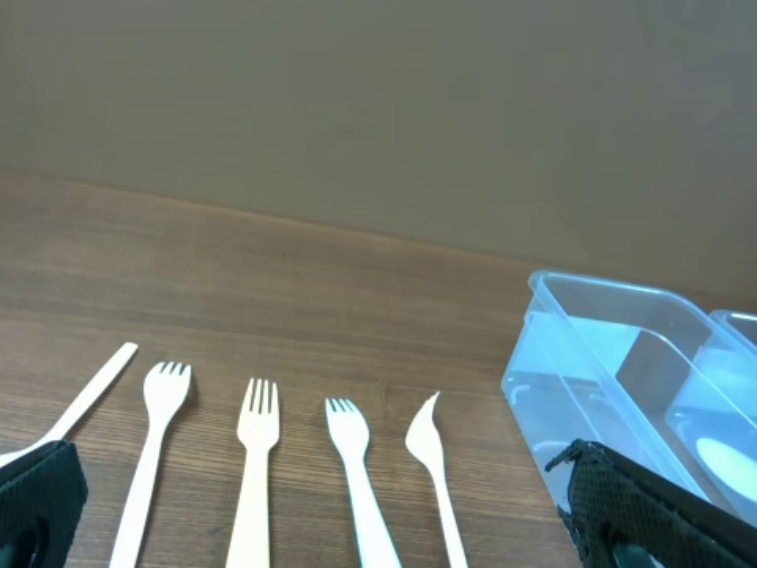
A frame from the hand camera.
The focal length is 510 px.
Which horizontal and vertical shift centers the end effector on the narrow handle at (249, 541)?
I'd say 39 millimeters to the left and 158 millimeters down.
Which horizontal and vertical shift centers the end effector on the white spoon at (735, 467)?
I'd say 279 millimeters to the right and 192 millimeters down.
Ignoring left-right and up-down, how far ahead of the fingers along the gripper's pointing direction is the narrow handle at (249, 541)?
It's 104 millimeters.
